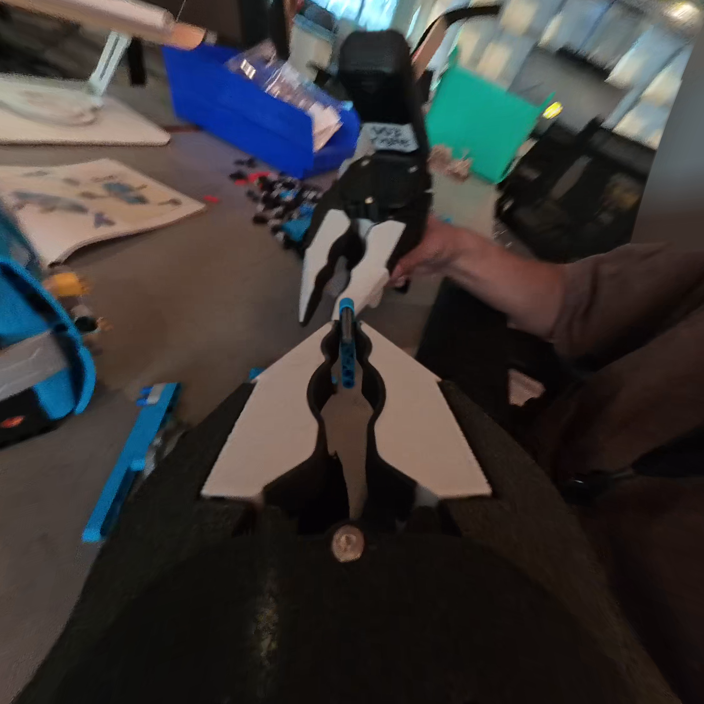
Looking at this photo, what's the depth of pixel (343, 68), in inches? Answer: The depth is 7.1 inches.
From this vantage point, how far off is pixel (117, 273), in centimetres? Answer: Looks like 25.3 centimetres.
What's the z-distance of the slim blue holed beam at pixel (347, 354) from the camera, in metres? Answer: Its depth is about 0.142 metres.
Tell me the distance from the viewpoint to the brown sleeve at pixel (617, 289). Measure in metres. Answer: Somewhere near 0.320 metres.
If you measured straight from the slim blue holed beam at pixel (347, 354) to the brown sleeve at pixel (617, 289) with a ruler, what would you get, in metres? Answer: Estimated: 0.347 metres.
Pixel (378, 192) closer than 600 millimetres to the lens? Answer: Yes.
